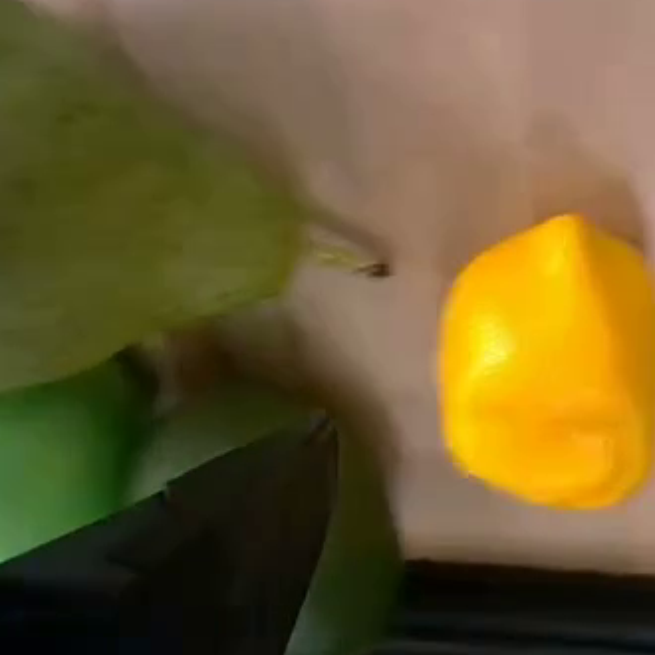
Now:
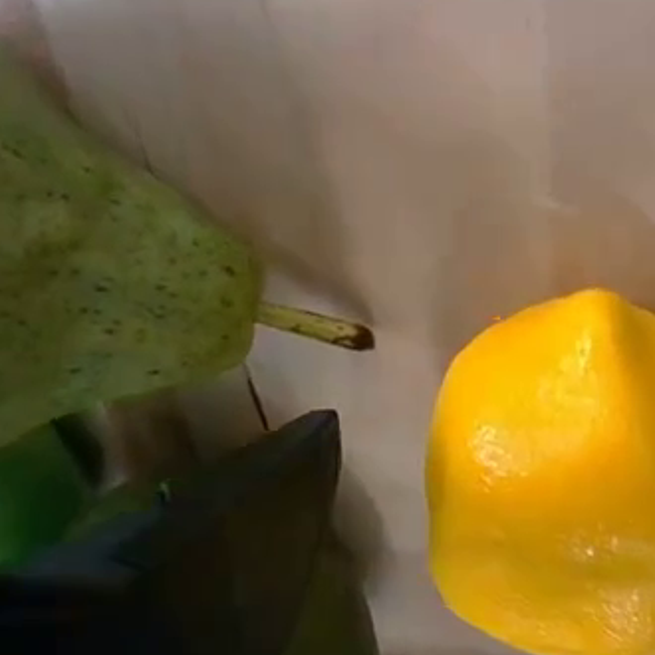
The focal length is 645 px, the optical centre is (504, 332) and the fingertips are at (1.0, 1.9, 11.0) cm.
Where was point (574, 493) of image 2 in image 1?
[551, 368]
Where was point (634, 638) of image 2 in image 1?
[599, 473]
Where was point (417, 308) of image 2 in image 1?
[425, 242]
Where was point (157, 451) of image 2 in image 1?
[207, 377]
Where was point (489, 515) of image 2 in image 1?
[489, 385]
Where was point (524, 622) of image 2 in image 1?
[516, 470]
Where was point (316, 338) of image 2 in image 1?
[343, 269]
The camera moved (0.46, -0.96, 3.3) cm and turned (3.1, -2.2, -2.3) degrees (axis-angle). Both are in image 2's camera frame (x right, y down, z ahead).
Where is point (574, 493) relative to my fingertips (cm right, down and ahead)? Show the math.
Match in image 1: (551, 368)
Lens distortion: small
Corrected for the turn = (551, 368) rotated by (-3.1, 2.2, 2.3) degrees = (574, 406)
Shift in y = 406 - 493 = -87 px
Pixels from centre = 406 - 332 = 74 px
Depth = (focal length * move down - pixels from centre * move ahead) / shift = (645 * (-0.96) - 74 * 3.3) / (-87) = (-619.2 - 244.2) / (-87) = -863.4 / (-87) = 9.9 cm
Right of the camera = (x - centre x) * depth / focal length = (574 - 504) * 9.9 / 645 = 1.1 cm
Down from the camera = (y - centre y) * depth / focal length = (493 - 332) * 9.9 / 645 = 2.5 cm
Offset = (right, down, depth) - fingertips = (1.1, 2.5, 9.9) - (1.0, 1.9, 11.0) = (0.1, 0.6, -1.1) cm
Between the fingers? yes
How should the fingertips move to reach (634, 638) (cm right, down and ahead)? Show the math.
Match in image 1: (599, 473)
Lens distortion: small
Corrected for the turn = (599, 473) rotated by (-3.1, 2.2, 2.3) degrees = (619, 515)
Shift in y = 515 - 638 = -123 px
Pixels from centre = 515 - 332 = 183 px
Depth = (focal length * move down - pixels from centre * move ahead) / shift = (645 * (-0.96) - 183 * 3.3) / (-123) = (-619.2 - 603.9) / (-123) = -1223.1 / (-123) = 9.9 cm
Right of the camera = (x - centre x) * depth / focal length = (634 - 504) * 9.9 / 645 = 2.0 cm
Down from the camera = (y - centre y) * depth / focal length = (638 - 332) * 9.9 / 645 = 4.7 cm
Offset = (right, down, depth) - fingertips = (2.0, 4.7, 9.9) - (1.0, 1.9, 11.0) = (1.0, 2.8, -1.1) cm
Between the fingers? no
